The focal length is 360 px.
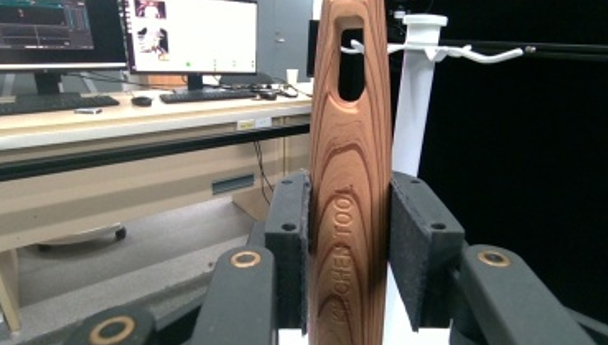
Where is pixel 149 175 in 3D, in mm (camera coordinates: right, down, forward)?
(-648, 14, 1506)

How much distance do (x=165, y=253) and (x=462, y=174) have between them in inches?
58.75

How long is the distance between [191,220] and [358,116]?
2262mm

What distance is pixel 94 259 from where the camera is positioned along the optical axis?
1.82m

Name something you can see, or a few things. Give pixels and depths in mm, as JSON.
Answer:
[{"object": "handle", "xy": [350, 198], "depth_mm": 94}]

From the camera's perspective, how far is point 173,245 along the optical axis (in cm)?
195.8

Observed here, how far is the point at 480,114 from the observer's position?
118.2 centimetres

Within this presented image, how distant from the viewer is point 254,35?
1958 millimetres

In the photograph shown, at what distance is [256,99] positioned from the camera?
1788mm

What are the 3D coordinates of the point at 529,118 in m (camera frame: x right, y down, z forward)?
(0.679, -0.164, 1.063)

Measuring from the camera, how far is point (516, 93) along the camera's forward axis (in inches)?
42.55

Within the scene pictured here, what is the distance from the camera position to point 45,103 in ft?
4.80

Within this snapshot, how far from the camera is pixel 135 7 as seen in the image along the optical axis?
1.60 m

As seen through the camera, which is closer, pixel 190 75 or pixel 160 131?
pixel 160 131

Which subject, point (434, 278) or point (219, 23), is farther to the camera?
point (219, 23)

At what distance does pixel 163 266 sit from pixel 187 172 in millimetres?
536

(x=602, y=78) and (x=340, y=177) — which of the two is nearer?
(x=340, y=177)

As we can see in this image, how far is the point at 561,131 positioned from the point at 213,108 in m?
1.29
